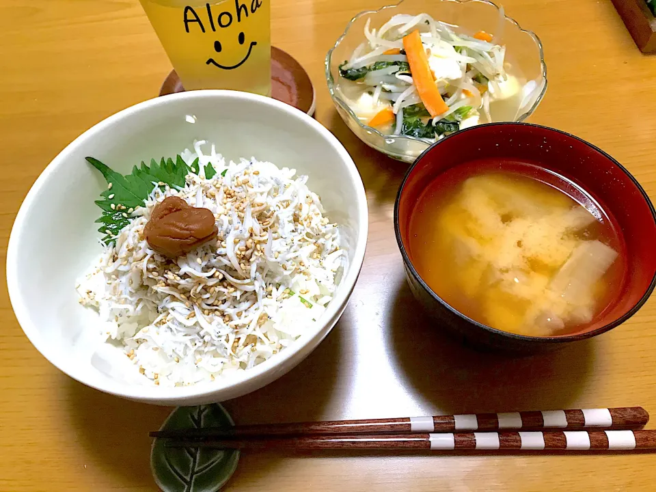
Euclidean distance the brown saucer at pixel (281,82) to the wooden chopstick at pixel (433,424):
203 mm.
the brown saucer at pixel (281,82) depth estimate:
365 mm.
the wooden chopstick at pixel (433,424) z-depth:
264 mm.
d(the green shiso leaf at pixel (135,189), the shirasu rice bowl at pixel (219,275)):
61 mm.
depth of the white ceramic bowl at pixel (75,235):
290 mm.
